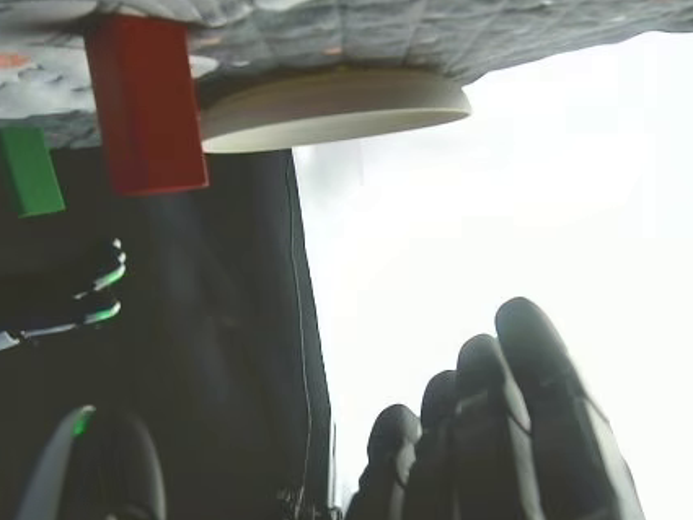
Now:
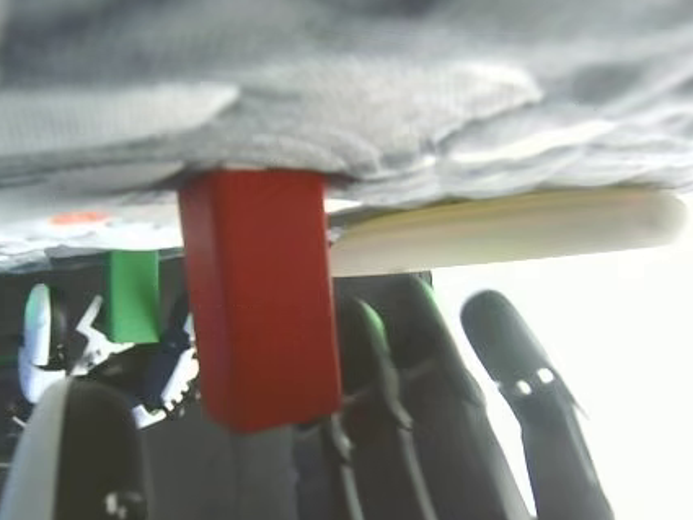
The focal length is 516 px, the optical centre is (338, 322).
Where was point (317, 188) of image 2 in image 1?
[182, 37]
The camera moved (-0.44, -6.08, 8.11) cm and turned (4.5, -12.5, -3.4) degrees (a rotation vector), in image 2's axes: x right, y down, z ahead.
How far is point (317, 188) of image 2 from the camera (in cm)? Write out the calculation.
Same point in image 1: (182, 37)
Lens distortion: too large to triangulate
Depth by eye ≈ 11.5 cm
